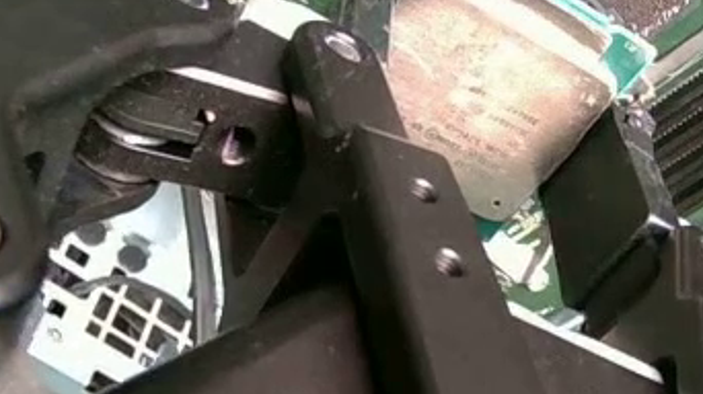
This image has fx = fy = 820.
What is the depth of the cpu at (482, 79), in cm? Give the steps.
True size ~ 4.2 cm
Edges: (388, 21), (579, 139)
Size in the image = sqrt((579 - 388)**2 + (139 - 21)**2) = 225 px
Depth = focal length * true size / size in the image = 820 * 4.2 / 225 = 15.3 cm
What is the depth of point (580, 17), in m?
0.141
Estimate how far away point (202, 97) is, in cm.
10.9
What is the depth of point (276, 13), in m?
0.131
